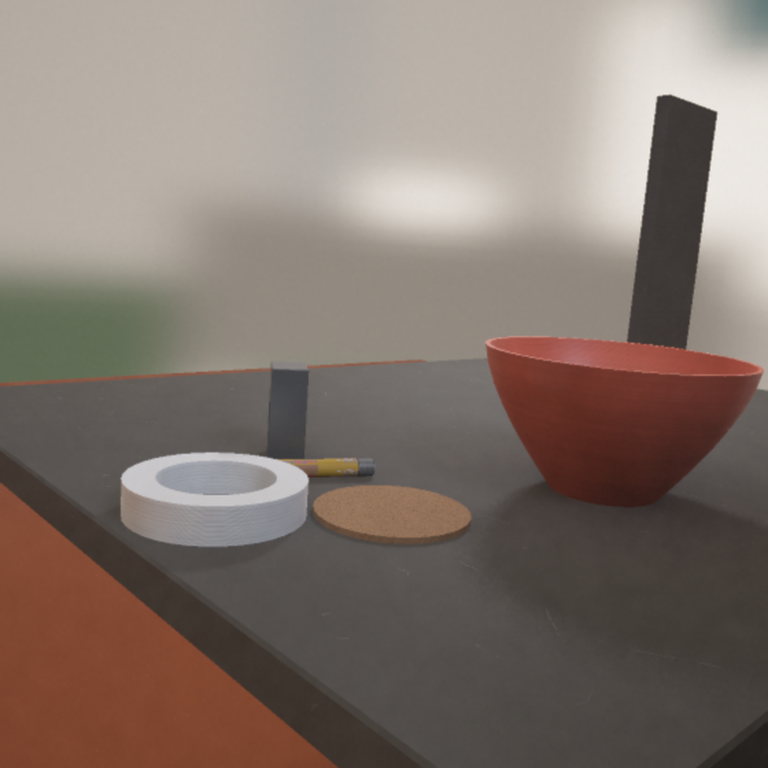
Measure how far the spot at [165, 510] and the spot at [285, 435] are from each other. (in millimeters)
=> 184 millimetres
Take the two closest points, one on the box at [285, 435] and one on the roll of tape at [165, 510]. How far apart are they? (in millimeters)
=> 65 millimetres
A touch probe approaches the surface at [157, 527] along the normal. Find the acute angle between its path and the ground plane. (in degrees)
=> 0 degrees
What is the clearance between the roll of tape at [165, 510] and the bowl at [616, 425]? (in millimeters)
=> 160 millimetres
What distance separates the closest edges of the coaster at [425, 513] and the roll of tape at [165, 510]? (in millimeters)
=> 5 millimetres
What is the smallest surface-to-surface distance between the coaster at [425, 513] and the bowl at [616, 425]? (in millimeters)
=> 76 millimetres
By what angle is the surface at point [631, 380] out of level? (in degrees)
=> 78 degrees
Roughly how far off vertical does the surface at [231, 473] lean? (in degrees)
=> 0 degrees
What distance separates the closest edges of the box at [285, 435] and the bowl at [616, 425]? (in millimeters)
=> 139 millimetres
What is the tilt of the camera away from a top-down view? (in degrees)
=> 80 degrees
